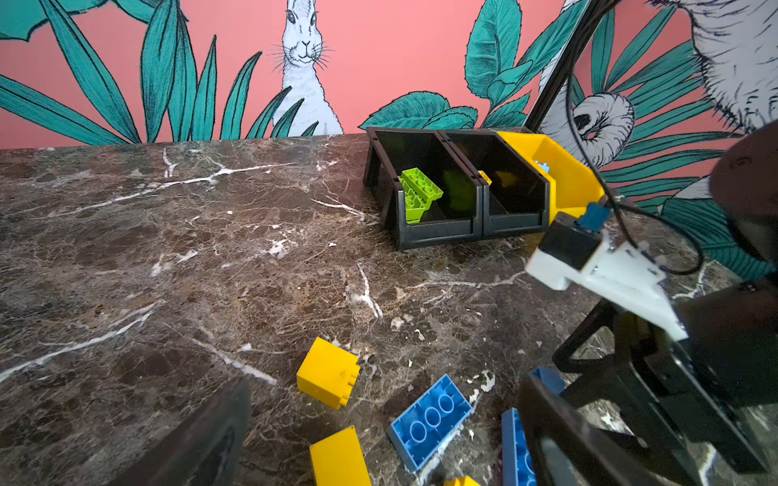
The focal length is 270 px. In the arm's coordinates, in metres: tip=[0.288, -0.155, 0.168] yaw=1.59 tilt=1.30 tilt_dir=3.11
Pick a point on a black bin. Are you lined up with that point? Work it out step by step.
Black bin: at (401, 150)
Where the gripper would land if lowered vertically: (344, 467)
Gap right in the image ≈ 0.056 m
Gap up in the image ≈ 0.370 m
Image right, in the arm's axes = (cos(yaw), sin(yaw)) = (cos(1.59), sin(1.59)) = (-0.019, 1.000)
Image up, in the arm's axes = (-sin(yaw), cos(yaw)) = (-1.000, -0.019)
Move = gap right × image right + gap up × image up = 0.056 × (-0.019, 1.000) + 0.370 × (-1.000, -0.019) = (-0.371, 0.049) m
Target = tip + move = (0.288, -0.155) + (-0.371, 0.049) = (-0.083, -0.106) m
Distance to move = √((-0.371)² + 0.049²) = 0.374 m
Lined up (within 0.02 m)? 0.374 ≥ 0.02, so no
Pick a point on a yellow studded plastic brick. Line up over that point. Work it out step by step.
Yellow studded plastic brick: at (328, 371)
Where the gripper would land if lowered vertically: (344, 467)
Gap right in the image ≈ -0.017 m
Gap up in the image ≈ 0.054 m
Image right, in the arm's axes = (cos(yaw), sin(yaw)) = (cos(1.59), sin(1.59)) = (-0.019, 1.000)
Image up, in the arm's axes = (-sin(yaw), cos(yaw)) = (-1.000, -0.019)
Move = gap right × image right + gap up × image up = -0.017 × (-0.019, 1.000) + 0.054 × (-1.000, -0.019) = (-0.054, -0.018) m
Target = tip + move = (0.288, -0.155) + (-0.054, -0.018) = (0.234, -0.173) m
Distance to move = √((-0.054)² + (-0.018)²) = 0.057 m
Lined up before the move (within 0.02 m)? 0.057 ≥ 0.02, so no
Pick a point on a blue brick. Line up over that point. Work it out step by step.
Blue brick: at (441, 409)
Where the gripper would land if lowered vertically: (344, 467)
Gap right in the image ≈ 0.076 m
Gap up in the image ≈ 0.037 m
Image right, in the arm's axes = (cos(yaw), sin(yaw)) = (cos(1.59), sin(1.59)) = (-0.019, 1.000)
Image up, in the arm's axes = (-sin(yaw), cos(yaw)) = (-1.000, -0.019)
Move = gap right × image right + gap up × image up = 0.076 × (-0.019, 1.000) + 0.037 × (-1.000, -0.019) = (-0.038, 0.075) m
Target = tip + move = (0.288, -0.155) + (-0.038, 0.075) = (0.250, -0.080) m
Distance to move = √((-0.038)² + 0.075²) = 0.084 m
Lined up before the move (within 0.02 m)? 0.084 ≥ 0.02, so no
